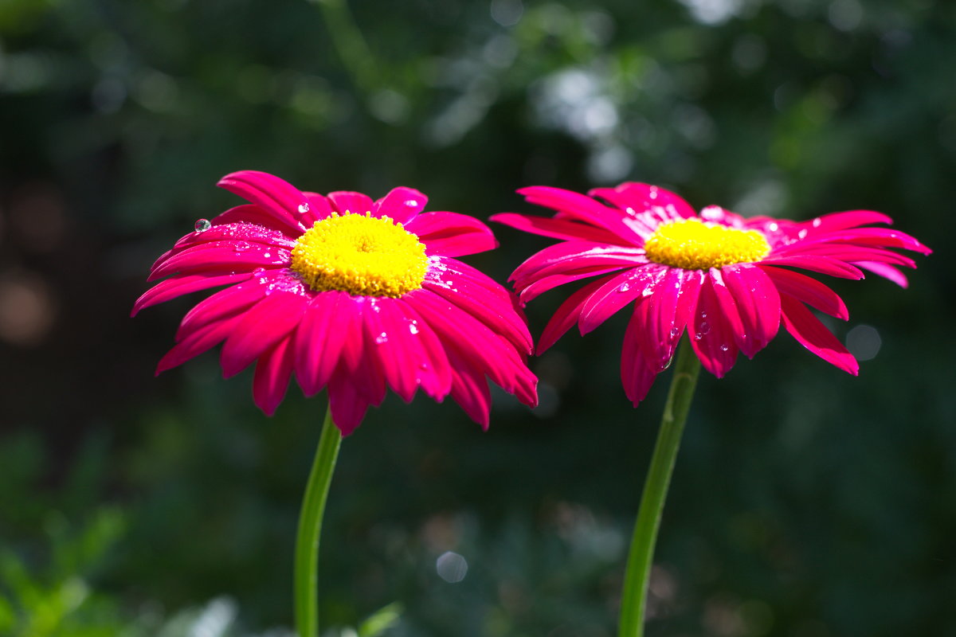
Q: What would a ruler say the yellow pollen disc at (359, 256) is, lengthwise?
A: 20 millimeters
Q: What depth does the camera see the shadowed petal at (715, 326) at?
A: 215 millimeters
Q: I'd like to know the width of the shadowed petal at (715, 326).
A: 7 millimeters
